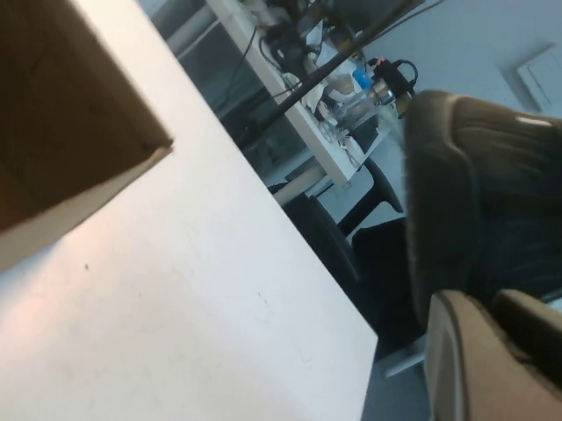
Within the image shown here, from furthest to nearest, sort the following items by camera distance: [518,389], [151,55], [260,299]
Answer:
[151,55] → [260,299] → [518,389]

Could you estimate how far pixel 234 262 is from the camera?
0.606m

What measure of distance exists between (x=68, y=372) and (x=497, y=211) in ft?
1.029

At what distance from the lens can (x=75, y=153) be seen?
1.276 feet

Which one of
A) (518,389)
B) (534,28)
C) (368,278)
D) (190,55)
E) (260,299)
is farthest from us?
(534,28)

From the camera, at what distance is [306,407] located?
0.565 meters

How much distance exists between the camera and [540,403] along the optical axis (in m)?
0.067

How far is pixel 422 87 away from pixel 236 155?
1.929 meters

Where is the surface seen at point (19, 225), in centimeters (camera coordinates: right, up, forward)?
(-11.0, -0.1, 23.0)

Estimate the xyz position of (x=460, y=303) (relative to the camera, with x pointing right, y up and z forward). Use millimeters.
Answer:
(35, -16, 103)

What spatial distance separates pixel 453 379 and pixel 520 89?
2579 millimetres

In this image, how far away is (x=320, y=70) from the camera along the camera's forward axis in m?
0.954

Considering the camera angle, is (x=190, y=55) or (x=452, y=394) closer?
(x=452, y=394)

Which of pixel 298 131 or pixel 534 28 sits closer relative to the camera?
pixel 298 131

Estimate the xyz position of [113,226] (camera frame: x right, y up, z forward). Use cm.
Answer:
(-14.6, -0.4, 47.7)

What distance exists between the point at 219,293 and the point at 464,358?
0.480 meters

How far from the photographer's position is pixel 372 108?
49.95 inches

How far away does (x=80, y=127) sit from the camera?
0.379 meters

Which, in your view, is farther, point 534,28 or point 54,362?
point 534,28

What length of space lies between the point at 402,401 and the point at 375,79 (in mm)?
1424

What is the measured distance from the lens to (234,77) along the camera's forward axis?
1346mm

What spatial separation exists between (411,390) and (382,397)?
33.9 centimetres

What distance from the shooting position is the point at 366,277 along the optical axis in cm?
144.3
